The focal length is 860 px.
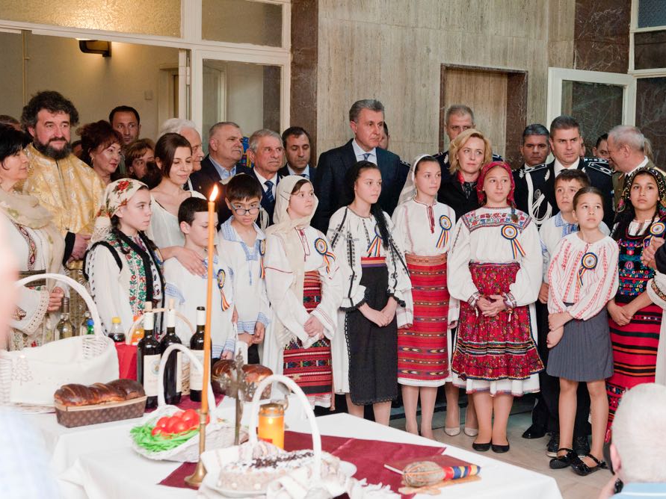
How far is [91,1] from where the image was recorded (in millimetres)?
5960

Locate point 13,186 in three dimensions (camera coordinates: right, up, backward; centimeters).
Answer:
(-146, 29, -395)

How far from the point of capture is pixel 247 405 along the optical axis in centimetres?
280

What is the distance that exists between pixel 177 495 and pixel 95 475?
0.38m

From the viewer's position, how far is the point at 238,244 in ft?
14.4

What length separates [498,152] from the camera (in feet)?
25.2

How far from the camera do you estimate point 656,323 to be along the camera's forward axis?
4.34 meters

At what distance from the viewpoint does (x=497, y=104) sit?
7635mm

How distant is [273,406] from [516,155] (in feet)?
19.0

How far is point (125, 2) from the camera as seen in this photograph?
20.0 feet

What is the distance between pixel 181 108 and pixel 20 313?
3.04m

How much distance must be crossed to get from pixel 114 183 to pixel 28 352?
106 centimetres

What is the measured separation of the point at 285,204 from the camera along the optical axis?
4.61m

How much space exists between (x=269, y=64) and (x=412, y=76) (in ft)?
3.80

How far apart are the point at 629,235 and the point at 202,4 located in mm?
3649

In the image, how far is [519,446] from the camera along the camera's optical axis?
197 inches

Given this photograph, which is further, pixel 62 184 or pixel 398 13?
pixel 398 13

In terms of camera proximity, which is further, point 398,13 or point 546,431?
point 398,13

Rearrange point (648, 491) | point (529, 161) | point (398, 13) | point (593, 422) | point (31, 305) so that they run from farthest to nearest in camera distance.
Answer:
point (398, 13)
point (529, 161)
point (593, 422)
point (31, 305)
point (648, 491)

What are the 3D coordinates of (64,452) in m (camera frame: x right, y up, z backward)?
(-0.79, -0.60, -2.55)

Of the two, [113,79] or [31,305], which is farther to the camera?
[113,79]

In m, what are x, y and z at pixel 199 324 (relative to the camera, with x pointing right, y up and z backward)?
(-0.45, -0.25, -2.91)

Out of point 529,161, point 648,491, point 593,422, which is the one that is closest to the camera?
point 648,491
